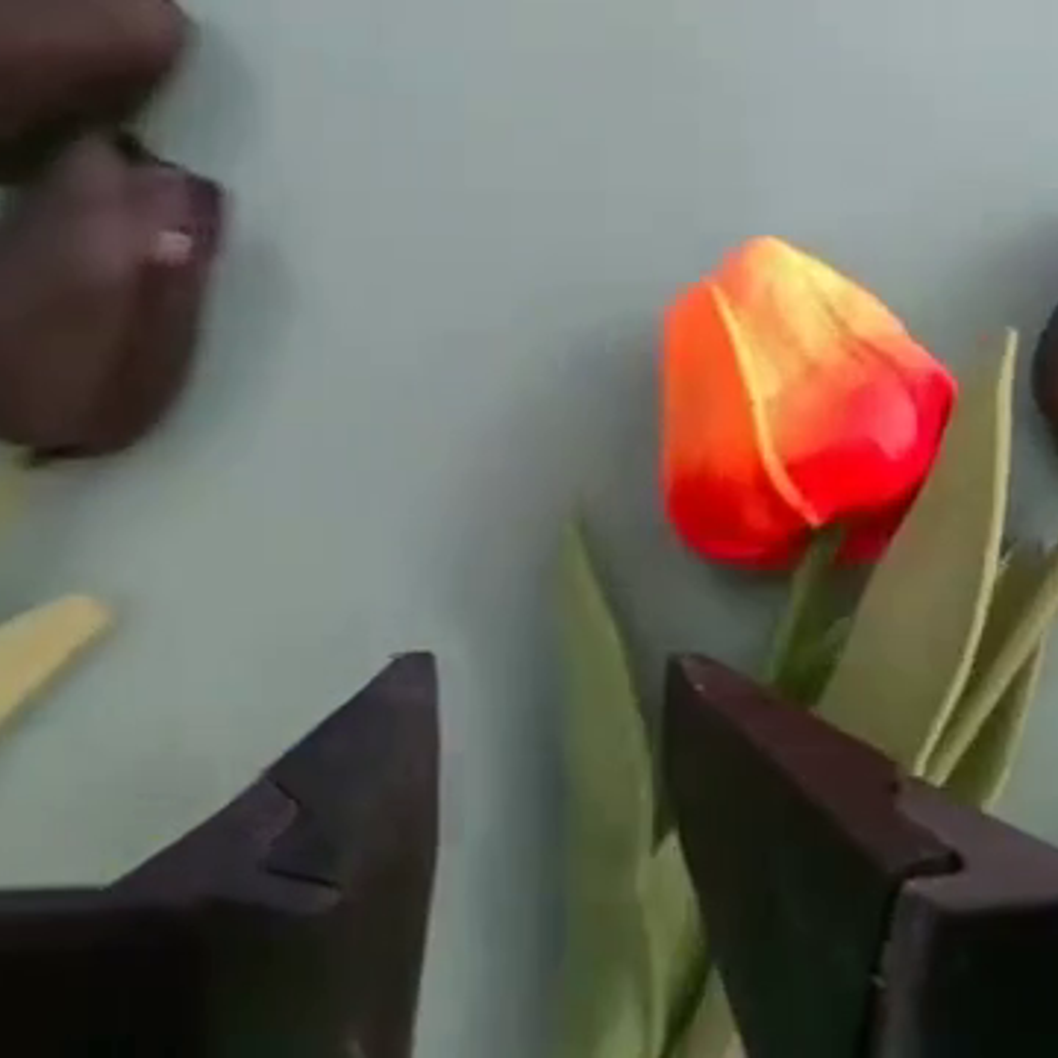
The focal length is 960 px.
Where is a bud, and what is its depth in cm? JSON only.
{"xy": [69, 324], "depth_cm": 12.3}
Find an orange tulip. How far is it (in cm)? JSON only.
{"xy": [806, 398], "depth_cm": 11.1}
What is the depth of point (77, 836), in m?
0.14
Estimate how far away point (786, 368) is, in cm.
11.3
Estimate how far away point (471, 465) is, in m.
0.14
